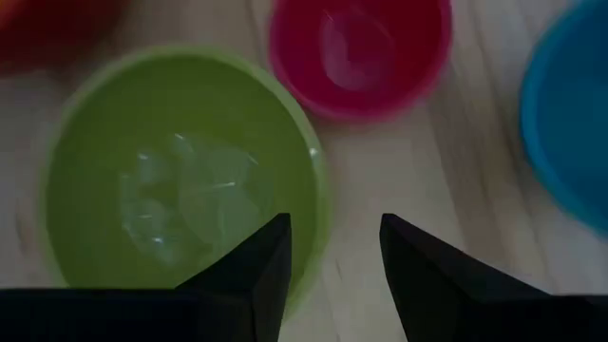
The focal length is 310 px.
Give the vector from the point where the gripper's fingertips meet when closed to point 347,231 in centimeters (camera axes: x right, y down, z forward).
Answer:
(2.3, 2.8, 13.9)

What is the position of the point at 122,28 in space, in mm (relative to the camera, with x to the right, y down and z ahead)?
(-174, -137, 288)

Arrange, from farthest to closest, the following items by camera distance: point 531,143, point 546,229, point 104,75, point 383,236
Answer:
point 546,229 > point 104,75 > point 531,143 > point 383,236

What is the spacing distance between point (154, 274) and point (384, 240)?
0.623 ft

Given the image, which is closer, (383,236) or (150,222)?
(383,236)

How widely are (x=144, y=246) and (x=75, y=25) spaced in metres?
0.168

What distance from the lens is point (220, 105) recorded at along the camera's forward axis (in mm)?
218

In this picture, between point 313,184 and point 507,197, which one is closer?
point 313,184

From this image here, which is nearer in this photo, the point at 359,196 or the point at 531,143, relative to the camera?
the point at 531,143

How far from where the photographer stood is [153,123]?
0.741 feet

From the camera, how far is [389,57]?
0.230 m

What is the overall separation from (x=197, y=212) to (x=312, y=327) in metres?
0.132

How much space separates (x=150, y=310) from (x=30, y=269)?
0.372 meters

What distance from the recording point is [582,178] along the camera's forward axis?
189 mm

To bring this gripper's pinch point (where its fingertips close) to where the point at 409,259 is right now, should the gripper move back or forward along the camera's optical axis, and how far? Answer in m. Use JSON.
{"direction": "back", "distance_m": 0.028}

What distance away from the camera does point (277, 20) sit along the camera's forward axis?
20.9cm

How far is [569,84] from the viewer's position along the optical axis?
203mm

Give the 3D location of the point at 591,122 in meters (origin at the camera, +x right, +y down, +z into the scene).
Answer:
(0.195, -0.035, 0.209)

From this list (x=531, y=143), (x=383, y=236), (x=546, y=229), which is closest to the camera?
(x=383, y=236)

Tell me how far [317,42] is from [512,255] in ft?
0.713

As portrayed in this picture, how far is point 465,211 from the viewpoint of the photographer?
233mm

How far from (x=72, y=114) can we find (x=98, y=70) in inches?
4.78

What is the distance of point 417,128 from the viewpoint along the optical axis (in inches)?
9.43

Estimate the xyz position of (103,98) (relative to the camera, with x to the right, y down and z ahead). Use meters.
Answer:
(-0.133, -0.049, 0.201)

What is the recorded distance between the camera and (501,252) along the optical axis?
228 millimetres

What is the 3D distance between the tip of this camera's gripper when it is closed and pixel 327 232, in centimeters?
6.6

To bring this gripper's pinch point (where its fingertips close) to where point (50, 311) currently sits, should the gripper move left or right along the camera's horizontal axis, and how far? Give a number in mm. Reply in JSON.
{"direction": "left", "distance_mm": 40}
